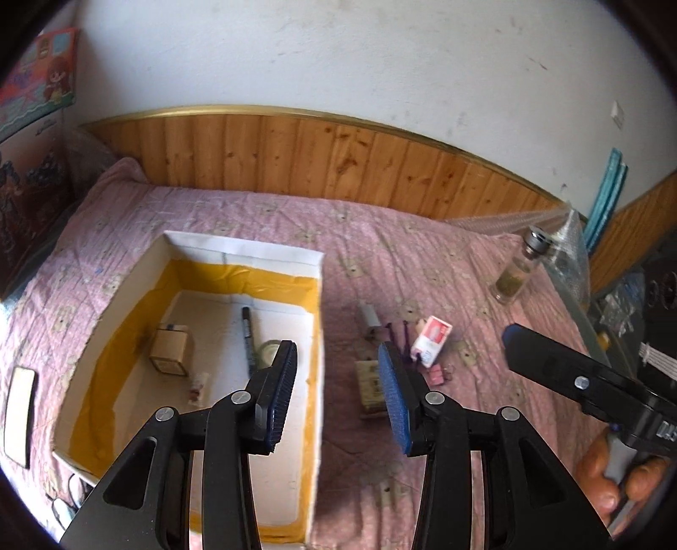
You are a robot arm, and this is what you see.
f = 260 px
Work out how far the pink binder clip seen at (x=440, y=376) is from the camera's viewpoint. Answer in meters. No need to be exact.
0.34 meters.
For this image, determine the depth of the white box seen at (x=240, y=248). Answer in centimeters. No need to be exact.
31 centimeters.
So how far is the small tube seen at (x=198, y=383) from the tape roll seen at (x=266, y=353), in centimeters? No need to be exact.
10 centimeters.
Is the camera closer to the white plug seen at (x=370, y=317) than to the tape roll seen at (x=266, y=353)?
No.
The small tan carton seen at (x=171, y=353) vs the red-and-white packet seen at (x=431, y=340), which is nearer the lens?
The small tan carton.
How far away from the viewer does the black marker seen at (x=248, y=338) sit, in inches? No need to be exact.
13 inches.
